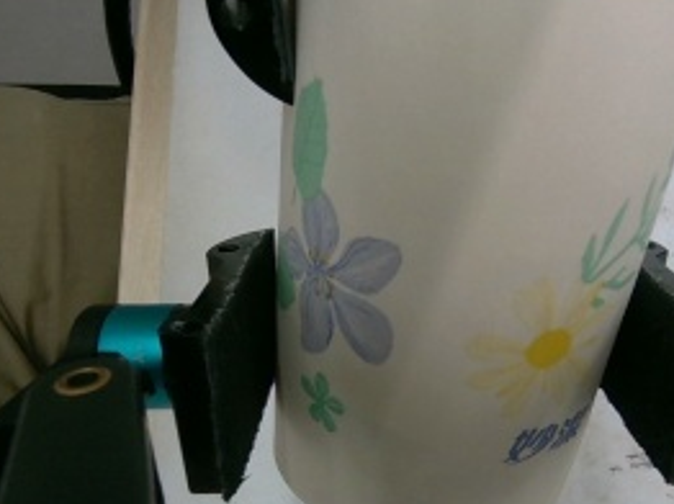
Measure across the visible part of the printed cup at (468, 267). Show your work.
Actual size ≈ 4.4 cm
Endpoints: (276, 263), (636, 272)
Size in the image = √((636 − 276)² + (272 − 263)²) = 360 px
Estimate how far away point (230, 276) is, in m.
0.075
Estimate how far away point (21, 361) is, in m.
0.271
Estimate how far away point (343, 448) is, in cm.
7.2
